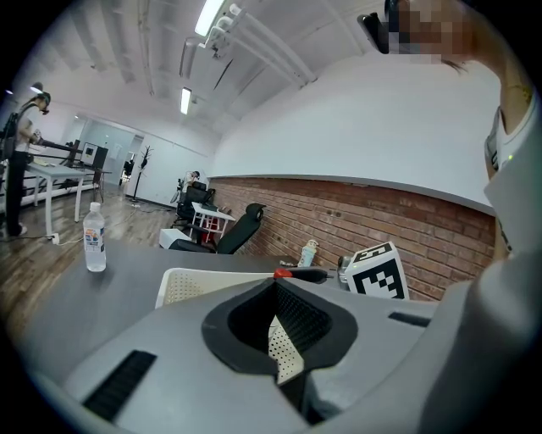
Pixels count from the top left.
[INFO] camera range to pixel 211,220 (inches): 94.7
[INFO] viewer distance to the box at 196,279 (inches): 10.1
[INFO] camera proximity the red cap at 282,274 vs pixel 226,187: red cap at 282,274
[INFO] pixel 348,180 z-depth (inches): 29.8
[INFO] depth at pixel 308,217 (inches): 40.3
